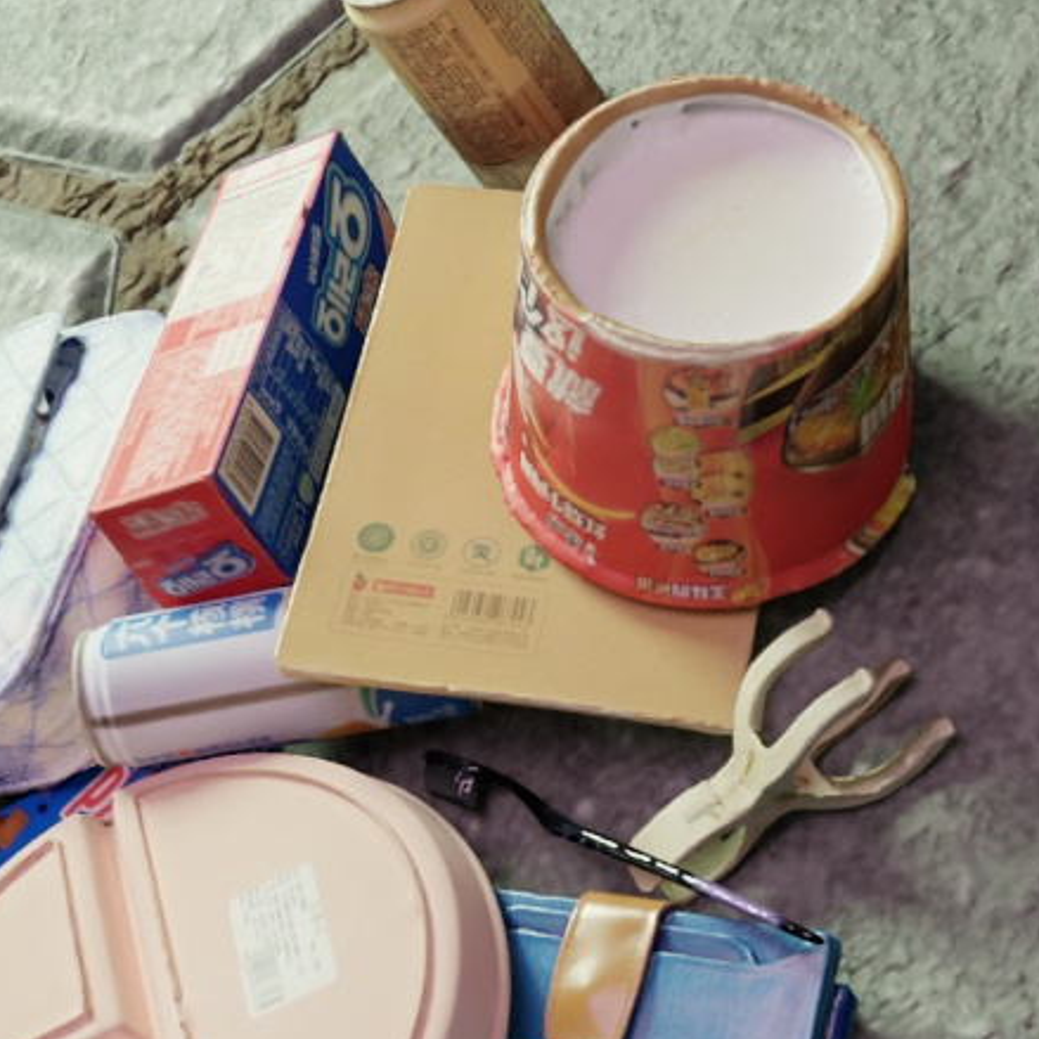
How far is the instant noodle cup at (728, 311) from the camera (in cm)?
65.8
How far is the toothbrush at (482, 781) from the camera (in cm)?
65.6
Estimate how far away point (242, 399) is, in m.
0.773
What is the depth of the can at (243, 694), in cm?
73.4
